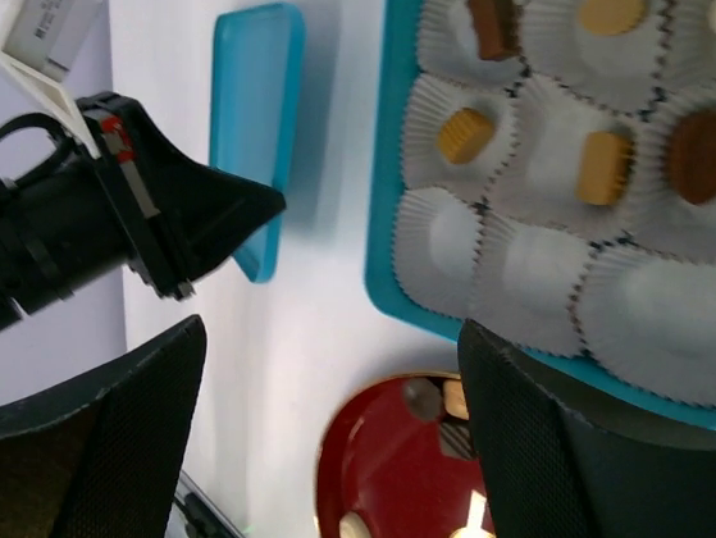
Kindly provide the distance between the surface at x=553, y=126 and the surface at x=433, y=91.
approximately 6.9 centimetres
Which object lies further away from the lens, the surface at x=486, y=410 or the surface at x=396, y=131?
the surface at x=396, y=131
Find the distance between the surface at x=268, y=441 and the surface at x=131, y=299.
approximately 32.5 centimetres
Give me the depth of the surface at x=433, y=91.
approximately 27.8 centimetres
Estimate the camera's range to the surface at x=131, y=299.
approximately 69.0 centimetres
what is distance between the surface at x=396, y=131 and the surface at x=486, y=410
approximately 19.3 centimetres
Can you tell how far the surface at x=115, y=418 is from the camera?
approximately 8.5 centimetres
